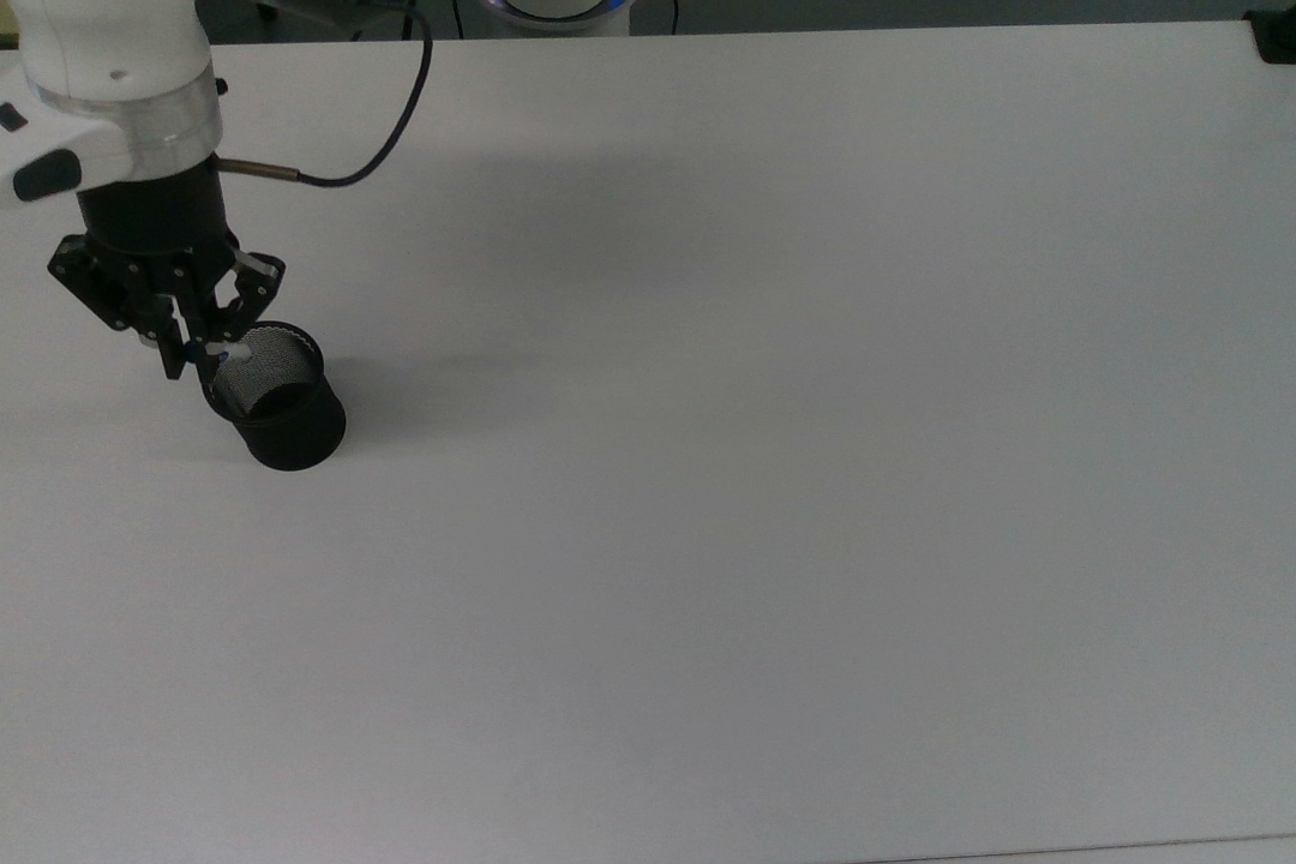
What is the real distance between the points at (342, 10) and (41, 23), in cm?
13.7
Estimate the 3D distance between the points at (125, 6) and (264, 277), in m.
0.188
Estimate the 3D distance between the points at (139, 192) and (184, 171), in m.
0.027
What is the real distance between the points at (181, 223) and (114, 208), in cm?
3.3
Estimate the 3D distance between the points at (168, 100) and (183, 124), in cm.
1.7
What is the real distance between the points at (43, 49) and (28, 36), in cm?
1.0
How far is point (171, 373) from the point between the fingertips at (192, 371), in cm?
1.6
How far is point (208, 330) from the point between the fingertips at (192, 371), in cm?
5.7
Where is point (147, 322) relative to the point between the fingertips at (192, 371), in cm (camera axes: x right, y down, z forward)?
-0.7, -2.7, -5.0
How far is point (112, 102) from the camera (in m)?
0.507
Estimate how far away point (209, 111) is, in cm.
55.0
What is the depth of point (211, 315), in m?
0.672
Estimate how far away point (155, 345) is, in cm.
67.7
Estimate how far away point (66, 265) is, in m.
0.622
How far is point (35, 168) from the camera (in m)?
0.506
